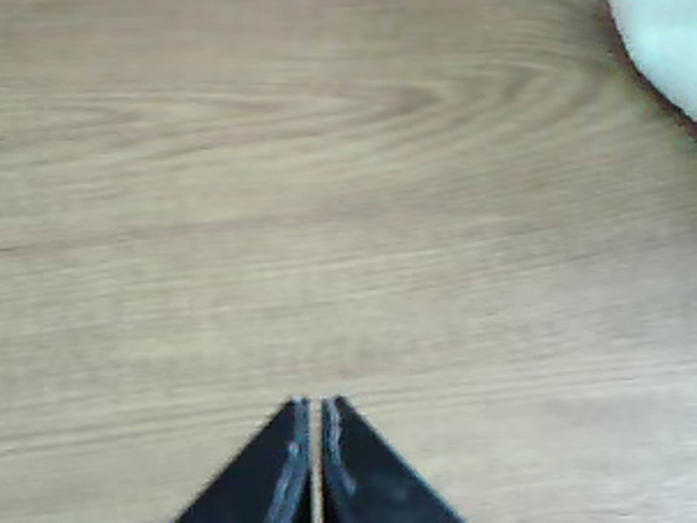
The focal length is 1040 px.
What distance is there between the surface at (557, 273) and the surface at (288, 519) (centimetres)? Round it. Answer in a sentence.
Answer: From the surface at (557, 273) to the surface at (288, 519) it is 19 centimetres.
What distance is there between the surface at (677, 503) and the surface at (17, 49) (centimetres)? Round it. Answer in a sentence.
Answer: From the surface at (677, 503) to the surface at (17, 49) it is 23 centimetres.
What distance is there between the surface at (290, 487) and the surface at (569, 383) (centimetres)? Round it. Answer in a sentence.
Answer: From the surface at (290, 487) to the surface at (569, 383) it is 16 centimetres.
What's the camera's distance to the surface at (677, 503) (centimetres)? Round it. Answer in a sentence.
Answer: The surface at (677, 503) appears at a camera distance of 24 centimetres.
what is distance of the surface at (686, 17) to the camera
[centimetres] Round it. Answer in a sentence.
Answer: The distance from the camera to the surface at (686, 17) is 34 centimetres.
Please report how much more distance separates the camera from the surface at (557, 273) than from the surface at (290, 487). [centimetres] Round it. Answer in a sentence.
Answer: The offset in depth of the surface at (557, 273) relative to the surface at (290, 487) is 18 centimetres.
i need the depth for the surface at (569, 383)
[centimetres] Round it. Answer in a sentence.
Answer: The depth of the surface at (569, 383) is 26 centimetres.
